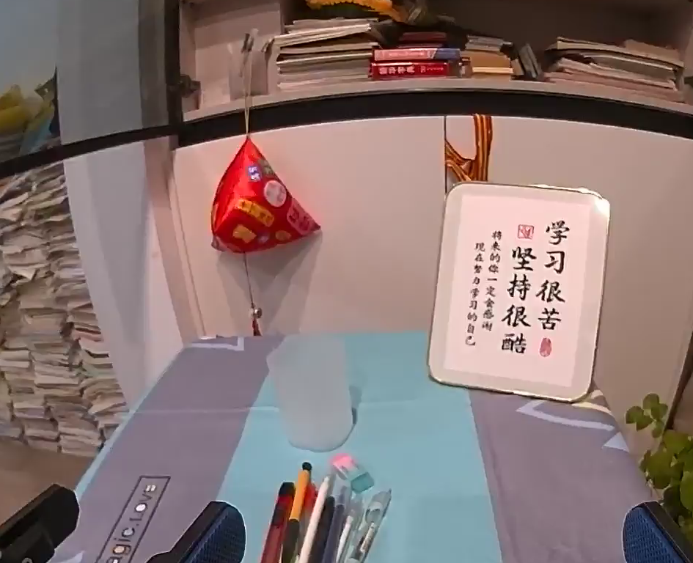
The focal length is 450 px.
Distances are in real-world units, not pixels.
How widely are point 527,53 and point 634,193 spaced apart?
1.246ft

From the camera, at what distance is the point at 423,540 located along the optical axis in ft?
0.992

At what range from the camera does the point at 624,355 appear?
2.646 ft

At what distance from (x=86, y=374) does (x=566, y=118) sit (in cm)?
130.3

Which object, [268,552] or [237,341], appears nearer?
[268,552]

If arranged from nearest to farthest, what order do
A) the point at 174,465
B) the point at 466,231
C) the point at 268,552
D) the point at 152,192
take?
1. the point at 268,552
2. the point at 174,465
3. the point at 466,231
4. the point at 152,192

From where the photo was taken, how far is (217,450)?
44.0 centimetres

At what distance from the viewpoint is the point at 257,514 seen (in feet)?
1.152

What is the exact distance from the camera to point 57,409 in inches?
47.40

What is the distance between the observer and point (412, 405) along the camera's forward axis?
1.559 feet

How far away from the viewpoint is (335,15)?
2.628 ft

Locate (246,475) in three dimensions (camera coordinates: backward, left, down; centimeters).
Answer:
(-40.1, 10.3, 18.1)

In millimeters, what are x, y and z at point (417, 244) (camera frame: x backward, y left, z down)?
(-813, -127, -68)

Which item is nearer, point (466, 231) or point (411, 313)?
point (466, 231)

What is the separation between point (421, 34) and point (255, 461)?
844mm

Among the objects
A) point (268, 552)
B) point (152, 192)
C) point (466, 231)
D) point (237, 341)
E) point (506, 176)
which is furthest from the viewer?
point (152, 192)

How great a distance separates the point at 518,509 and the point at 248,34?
2.993ft

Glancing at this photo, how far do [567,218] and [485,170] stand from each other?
1.008 ft

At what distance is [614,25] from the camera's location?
0.798 metres

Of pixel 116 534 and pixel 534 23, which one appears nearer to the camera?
pixel 116 534

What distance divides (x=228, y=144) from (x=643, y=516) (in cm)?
85.0

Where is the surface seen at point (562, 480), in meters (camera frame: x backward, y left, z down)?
(-0.336, -0.188, 0.172)

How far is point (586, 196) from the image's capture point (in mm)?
453
